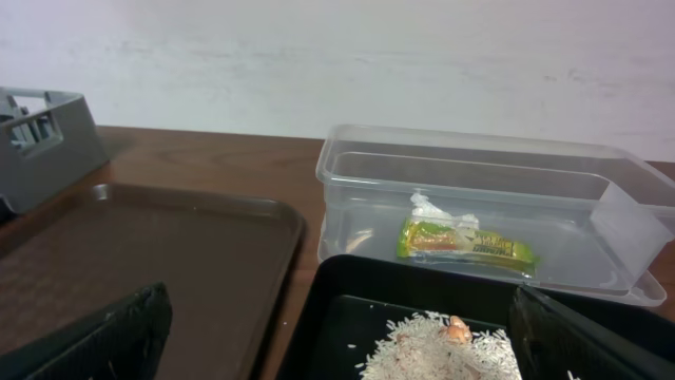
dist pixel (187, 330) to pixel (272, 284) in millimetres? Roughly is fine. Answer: 79
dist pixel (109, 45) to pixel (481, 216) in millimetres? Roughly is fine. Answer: 634
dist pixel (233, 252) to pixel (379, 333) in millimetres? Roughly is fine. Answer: 168
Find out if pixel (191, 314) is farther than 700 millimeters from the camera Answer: No.
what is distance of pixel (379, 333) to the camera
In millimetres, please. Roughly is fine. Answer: 278
